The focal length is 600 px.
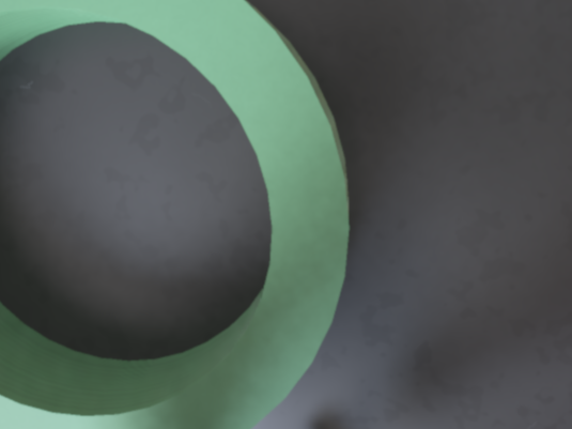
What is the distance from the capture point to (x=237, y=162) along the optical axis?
0.128m

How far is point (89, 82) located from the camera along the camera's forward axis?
0.127m

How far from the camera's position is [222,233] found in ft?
0.432

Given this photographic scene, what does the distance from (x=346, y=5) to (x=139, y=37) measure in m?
0.043

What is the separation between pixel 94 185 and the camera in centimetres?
13.2

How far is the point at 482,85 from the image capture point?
0.120 meters

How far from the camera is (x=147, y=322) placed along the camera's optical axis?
0.138m

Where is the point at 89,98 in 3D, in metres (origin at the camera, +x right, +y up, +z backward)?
(-0.042, 0.025, -0.128)

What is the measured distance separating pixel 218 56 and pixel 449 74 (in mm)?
48

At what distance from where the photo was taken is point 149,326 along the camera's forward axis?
0.138m

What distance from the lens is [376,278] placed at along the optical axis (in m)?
0.130

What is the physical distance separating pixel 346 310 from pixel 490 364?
34 mm

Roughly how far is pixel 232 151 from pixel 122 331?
5.0 centimetres

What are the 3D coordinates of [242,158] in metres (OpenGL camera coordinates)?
(-0.009, 0.012, -0.128)

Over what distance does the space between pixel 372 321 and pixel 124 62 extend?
0.077m

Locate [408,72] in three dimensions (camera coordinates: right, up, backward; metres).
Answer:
(0.025, 0.029, -0.120)

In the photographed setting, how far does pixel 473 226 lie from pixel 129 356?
84 millimetres

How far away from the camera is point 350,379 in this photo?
136 millimetres
